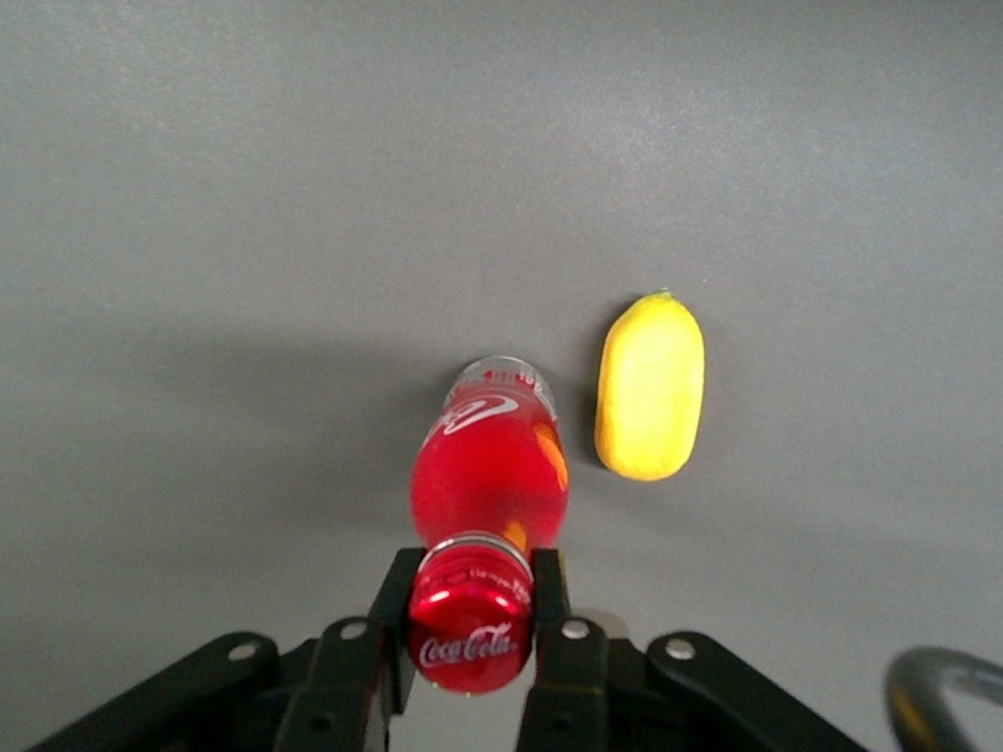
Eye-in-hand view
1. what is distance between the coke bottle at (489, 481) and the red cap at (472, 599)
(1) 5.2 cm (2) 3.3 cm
1
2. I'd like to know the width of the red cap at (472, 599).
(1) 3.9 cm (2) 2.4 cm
2
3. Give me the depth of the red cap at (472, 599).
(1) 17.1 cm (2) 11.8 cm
2
